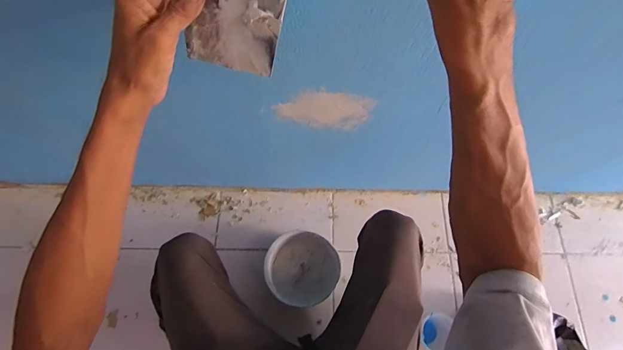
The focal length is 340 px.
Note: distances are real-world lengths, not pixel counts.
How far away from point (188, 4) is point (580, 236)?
112.2 centimetres

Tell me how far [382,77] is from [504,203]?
255 mm

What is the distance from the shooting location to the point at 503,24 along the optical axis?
23.4cm

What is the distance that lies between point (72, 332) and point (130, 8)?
293mm

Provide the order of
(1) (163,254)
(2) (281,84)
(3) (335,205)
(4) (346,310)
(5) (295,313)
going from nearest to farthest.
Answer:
(2) (281,84)
(4) (346,310)
(1) (163,254)
(5) (295,313)
(3) (335,205)

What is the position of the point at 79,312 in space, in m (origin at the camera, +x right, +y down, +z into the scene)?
(-0.218, 0.129, 0.316)

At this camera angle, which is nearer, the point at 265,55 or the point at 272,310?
the point at 265,55

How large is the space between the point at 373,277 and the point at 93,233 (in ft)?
1.59

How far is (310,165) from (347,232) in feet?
0.75

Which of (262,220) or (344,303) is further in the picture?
(262,220)

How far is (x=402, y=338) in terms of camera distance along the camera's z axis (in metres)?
0.58

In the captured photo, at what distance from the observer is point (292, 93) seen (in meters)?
0.50

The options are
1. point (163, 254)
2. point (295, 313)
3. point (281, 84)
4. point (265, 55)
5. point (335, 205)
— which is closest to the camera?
point (265, 55)

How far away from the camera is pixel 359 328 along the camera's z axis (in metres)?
0.60

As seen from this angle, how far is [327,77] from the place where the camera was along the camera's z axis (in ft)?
1.54

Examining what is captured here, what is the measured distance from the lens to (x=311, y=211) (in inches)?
37.87

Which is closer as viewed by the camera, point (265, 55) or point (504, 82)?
point (504, 82)

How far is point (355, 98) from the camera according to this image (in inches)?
20.27

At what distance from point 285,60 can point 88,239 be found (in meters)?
0.30

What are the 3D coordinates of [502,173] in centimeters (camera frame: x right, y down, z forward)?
(15.4, -0.1, 27.1)

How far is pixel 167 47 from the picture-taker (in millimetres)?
282

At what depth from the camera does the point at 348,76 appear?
0.47m

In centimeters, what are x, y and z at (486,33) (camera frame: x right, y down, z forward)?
(12.1, -9.8, 23.3)
